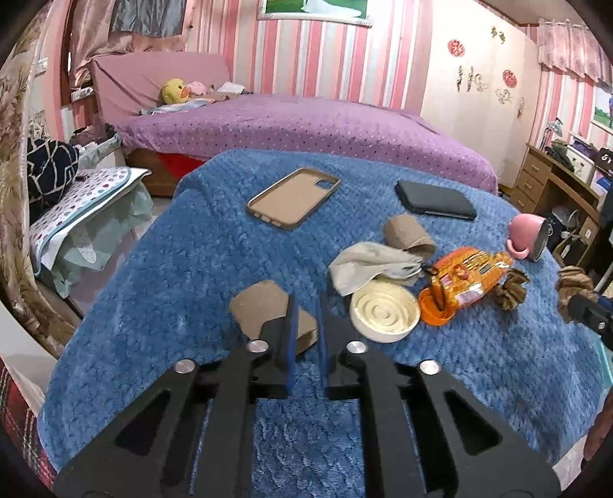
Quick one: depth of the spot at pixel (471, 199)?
39.4 cm.
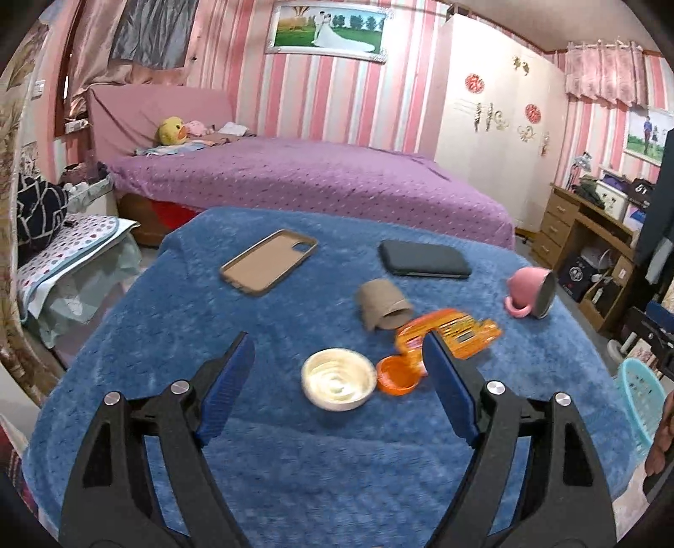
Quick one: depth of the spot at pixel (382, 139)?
261.9 cm.
